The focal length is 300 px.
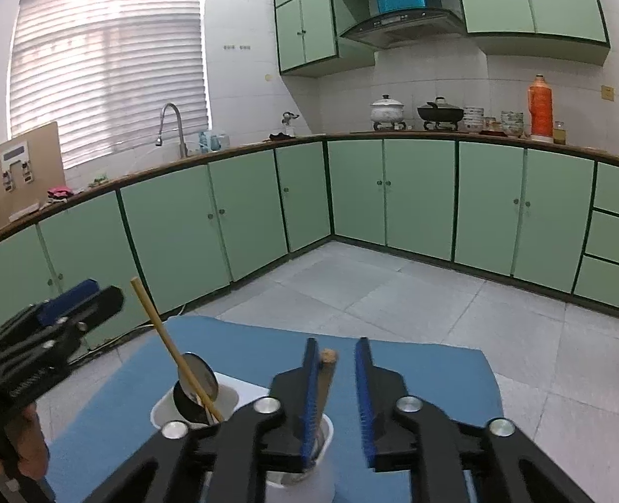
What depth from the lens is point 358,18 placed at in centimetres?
179.4

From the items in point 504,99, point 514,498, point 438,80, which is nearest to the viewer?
point 514,498

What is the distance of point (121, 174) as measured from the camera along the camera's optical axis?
1.595m

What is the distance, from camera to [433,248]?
1683 mm

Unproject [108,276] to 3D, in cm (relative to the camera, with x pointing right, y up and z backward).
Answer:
(-96.9, -10.1, -122.2)

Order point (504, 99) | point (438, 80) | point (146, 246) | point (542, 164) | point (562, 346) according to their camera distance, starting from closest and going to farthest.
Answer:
point (562, 346)
point (542, 164)
point (146, 246)
point (504, 99)
point (438, 80)

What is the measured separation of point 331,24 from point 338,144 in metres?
0.915

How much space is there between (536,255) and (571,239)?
0.217 meters

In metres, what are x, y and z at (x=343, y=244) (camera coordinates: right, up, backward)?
(0.246, 0.051, -2.209)

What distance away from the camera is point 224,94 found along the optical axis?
1.953 meters

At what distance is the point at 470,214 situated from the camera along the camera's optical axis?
143.0 centimetres

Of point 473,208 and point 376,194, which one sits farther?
point 376,194

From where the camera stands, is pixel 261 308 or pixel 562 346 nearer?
pixel 562 346

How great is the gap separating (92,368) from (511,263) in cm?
220.4

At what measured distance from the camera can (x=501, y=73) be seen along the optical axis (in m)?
1.395

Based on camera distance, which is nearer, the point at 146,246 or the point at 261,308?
the point at 146,246

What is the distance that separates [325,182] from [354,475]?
1992mm

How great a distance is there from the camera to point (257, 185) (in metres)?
1.712

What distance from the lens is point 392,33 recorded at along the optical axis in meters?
1.579

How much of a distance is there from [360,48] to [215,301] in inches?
79.34

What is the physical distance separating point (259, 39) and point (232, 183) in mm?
1408

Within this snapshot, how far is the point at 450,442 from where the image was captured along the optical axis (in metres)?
0.059

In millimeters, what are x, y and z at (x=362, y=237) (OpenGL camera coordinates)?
(365, 100, -2077)
